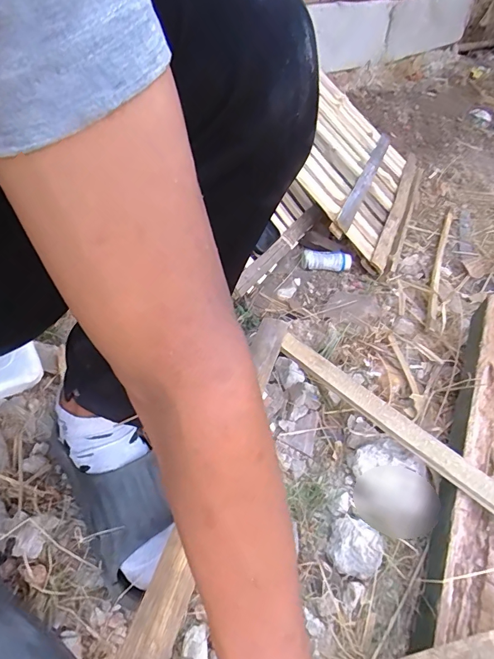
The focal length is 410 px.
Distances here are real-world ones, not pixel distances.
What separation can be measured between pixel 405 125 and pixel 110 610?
1538 mm

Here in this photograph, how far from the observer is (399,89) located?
1.481 meters

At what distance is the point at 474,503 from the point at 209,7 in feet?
1.531

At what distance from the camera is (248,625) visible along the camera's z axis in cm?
21.0

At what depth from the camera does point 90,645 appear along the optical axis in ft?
1.180

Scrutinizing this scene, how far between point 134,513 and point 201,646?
0.129 meters

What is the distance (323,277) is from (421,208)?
38.5cm

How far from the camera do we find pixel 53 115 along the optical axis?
128mm

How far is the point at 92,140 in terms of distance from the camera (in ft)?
0.442

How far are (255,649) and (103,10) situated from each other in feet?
0.934

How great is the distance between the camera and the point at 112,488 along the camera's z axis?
0.402m

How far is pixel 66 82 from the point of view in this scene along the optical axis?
12.5cm

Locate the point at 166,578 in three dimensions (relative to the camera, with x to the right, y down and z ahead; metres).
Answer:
(-0.066, 0.205, 0.334)

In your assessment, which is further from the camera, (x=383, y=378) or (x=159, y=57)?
(x=383, y=378)

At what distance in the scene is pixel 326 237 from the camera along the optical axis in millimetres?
793

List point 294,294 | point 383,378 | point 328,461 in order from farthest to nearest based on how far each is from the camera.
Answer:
point 294,294 → point 383,378 → point 328,461

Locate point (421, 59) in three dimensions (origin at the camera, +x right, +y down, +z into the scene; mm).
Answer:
(717, -1111, 1668)

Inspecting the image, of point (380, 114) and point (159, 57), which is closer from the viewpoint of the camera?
point (159, 57)

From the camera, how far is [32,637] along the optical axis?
327 mm

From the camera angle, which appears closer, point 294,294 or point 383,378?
point 383,378

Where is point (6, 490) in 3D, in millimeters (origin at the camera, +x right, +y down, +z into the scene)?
(-266, 178, 449)

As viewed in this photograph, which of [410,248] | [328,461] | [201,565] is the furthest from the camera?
[410,248]

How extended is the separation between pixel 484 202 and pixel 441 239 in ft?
0.823
